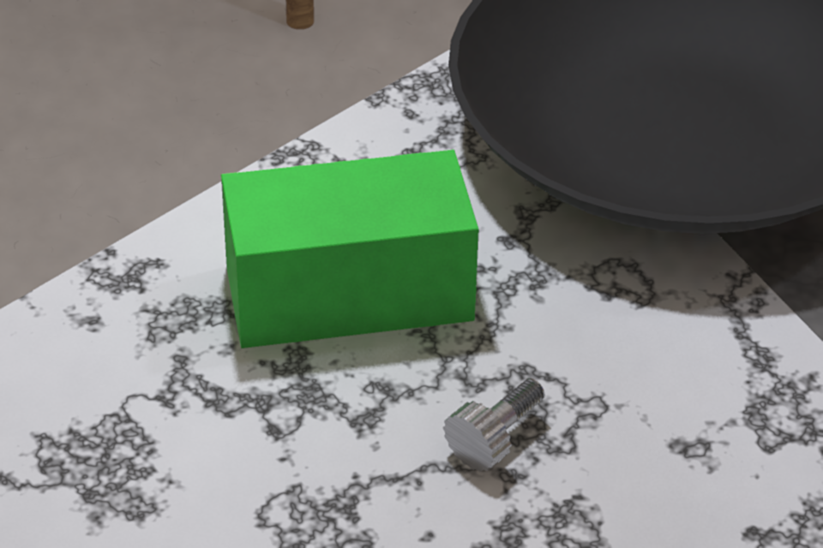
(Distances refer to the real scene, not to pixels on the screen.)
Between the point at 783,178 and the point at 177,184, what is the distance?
4.320 feet

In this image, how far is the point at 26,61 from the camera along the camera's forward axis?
212.0cm

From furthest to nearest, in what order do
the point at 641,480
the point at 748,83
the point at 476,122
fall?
the point at 748,83 > the point at 476,122 > the point at 641,480

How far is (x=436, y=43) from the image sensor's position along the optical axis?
2.151 meters

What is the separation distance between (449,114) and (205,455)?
174mm

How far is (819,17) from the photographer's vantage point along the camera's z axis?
755 mm

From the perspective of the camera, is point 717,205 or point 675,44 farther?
point 675,44

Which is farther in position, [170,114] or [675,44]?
[170,114]

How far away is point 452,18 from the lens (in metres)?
2.181

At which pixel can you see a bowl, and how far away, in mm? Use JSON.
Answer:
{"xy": [651, 105], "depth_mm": 744}

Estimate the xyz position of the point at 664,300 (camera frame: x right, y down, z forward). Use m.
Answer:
(0.079, 0.008, 0.680)

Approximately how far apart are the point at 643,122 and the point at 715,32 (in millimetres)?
54

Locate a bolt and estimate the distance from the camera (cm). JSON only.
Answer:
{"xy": [489, 426], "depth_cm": 61.5}

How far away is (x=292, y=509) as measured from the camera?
2.019ft

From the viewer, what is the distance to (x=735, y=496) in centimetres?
62.2

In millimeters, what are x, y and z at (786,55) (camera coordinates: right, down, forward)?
(131, -76, 757)

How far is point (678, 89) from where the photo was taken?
75.1cm

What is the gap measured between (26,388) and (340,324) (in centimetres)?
9.6

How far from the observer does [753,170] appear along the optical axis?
28.35 inches
